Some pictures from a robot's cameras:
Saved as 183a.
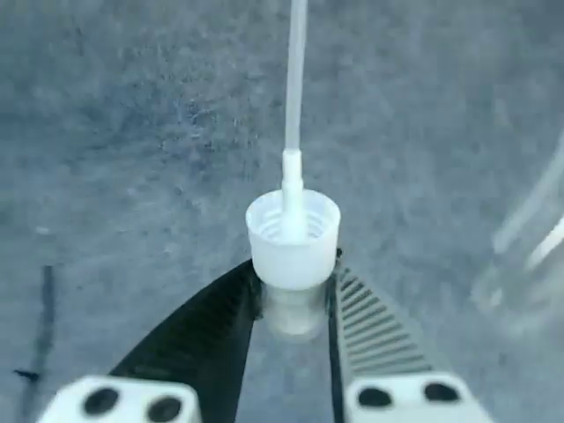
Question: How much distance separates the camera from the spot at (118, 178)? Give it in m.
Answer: 0.175 meters.

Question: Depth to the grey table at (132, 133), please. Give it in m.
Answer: 0.169 meters.

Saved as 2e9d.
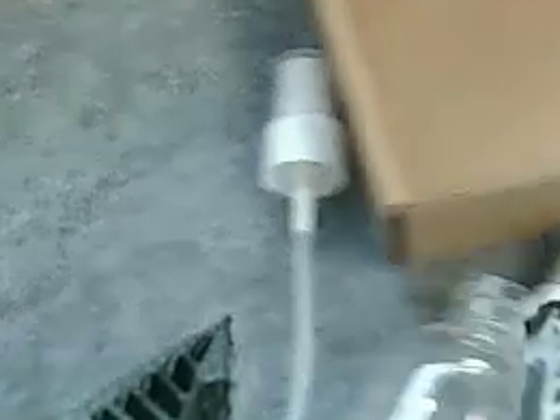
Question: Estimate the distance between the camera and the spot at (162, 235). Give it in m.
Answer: 0.291 meters.

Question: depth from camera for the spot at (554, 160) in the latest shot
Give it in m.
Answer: 0.280 meters.

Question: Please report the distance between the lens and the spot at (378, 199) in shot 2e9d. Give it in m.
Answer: 0.245 meters.

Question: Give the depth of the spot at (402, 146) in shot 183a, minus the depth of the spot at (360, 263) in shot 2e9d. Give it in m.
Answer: -0.118 meters.

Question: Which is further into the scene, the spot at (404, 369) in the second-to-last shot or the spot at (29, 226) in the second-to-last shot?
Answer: The spot at (29, 226) in the second-to-last shot.

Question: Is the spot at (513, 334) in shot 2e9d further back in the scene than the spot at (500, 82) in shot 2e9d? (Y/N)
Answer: N.

